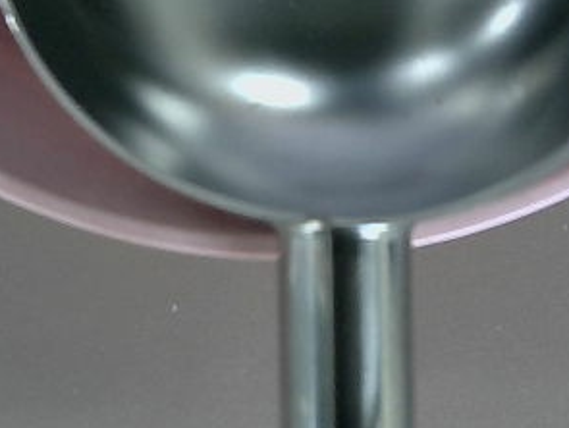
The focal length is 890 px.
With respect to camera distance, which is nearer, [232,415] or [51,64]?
[51,64]

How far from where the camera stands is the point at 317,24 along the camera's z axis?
5.71 inches

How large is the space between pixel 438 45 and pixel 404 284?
47mm

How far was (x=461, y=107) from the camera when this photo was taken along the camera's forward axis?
14.4 cm

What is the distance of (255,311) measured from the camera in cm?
23.4

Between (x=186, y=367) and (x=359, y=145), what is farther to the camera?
(x=186, y=367)

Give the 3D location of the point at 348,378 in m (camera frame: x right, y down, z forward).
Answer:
(0.007, 0.019, 0.107)

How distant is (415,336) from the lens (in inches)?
9.26

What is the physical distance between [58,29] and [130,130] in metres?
0.02

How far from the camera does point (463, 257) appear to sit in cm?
23.2

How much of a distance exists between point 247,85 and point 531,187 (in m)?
0.05

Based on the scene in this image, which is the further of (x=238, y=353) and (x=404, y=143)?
(x=238, y=353)

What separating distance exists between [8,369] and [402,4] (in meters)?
0.15

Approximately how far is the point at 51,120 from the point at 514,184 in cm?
8.3

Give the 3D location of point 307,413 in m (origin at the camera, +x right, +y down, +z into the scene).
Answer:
(0.003, 0.024, 0.107)

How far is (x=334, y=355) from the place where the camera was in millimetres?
108

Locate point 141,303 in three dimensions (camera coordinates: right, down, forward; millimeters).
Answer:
(-37, 23, 234)

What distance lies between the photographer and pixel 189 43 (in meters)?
0.14

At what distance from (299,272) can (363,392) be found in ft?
0.06

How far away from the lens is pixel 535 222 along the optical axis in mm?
231

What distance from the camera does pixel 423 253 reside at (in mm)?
232
